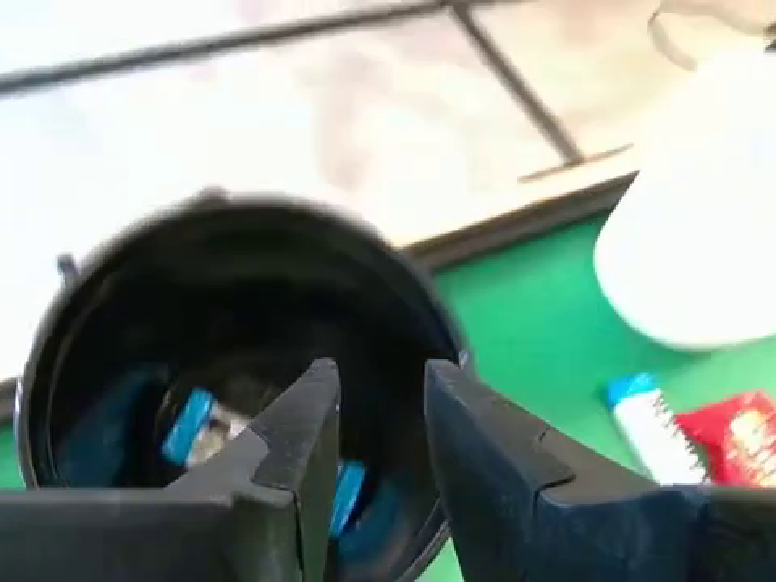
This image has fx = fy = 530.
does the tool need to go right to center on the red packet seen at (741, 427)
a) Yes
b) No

a

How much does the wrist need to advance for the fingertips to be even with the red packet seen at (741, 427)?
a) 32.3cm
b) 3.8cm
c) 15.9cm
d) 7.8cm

c

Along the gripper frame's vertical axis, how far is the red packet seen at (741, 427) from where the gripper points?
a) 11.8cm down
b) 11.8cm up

a

